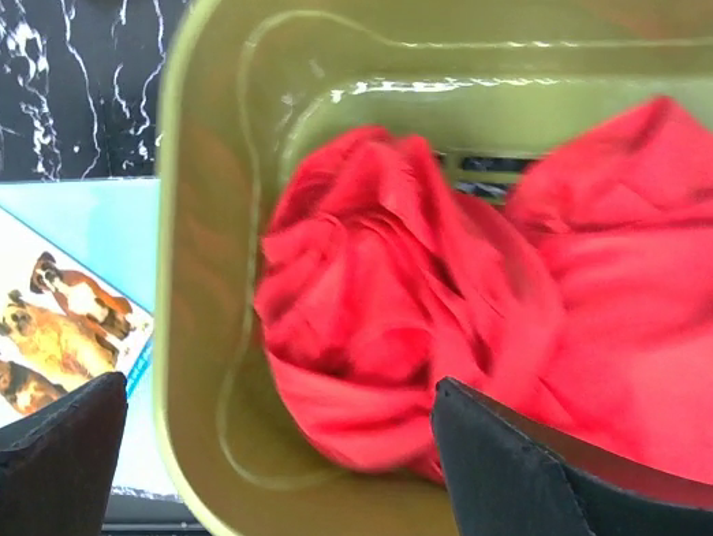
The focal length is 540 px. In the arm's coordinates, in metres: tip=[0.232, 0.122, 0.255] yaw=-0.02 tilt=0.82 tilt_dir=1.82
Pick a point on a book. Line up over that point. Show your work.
Book: pixel (32, 274)
Going straight down, the gripper lands at: (353, 330)
Offset right in the image ≈ -0.281 m
Offset up in the image ≈ 0.031 m
Image right, in the arm's axes = (cos(yaw), sin(yaw)) = (cos(-0.02), sin(-0.02)) = (1.000, -0.020)
Image up, in the arm's axes = (-sin(yaw), cos(yaw)) = (0.020, 1.000)
Move = offset right × image right + offset up × image up = -0.281 × (1.000, -0.020) + 0.031 × (0.020, 1.000) = (-0.280, 0.037) m
Goal = tip + move = (0.232, 0.122) + (-0.280, 0.037) = (-0.048, 0.159) m
Distance to move = √((-0.280)² + 0.037²) = 0.282 m
Lined up to begin with (within 0.02 m)? 0.282 ≥ 0.02, so no
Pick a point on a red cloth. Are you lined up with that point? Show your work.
Red cloth: pixel (566, 306)
Going straight down, the gripper lands at: (353, 330)
Offset right in the image ≈ 0.115 m
Offset up in the image ≈ 0.012 m
Image right, in the arm's axes = (cos(yaw), sin(yaw)) = (cos(-0.02), sin(-0.02)) = (1.000, -0.020)
Image up, in the arm's axes = (-sin(yaw), cos(yaw)) = (0.020, 1.000)
Move = offset right × image right + offset up × image up = 0.115 × (1.000, -0.020) + 0.012 × (0.020, 1.000) = (0.115, 0.010) m
Goal = tip + move = (0.232, 0.122) + (0.115, 0.010) = (0.347, 0.132) m
Distance to move = √(0.115² + 0.010²) = 0.115 m
Lined up (within 0.02 m)? 0.115 ≥ 0.02, so no
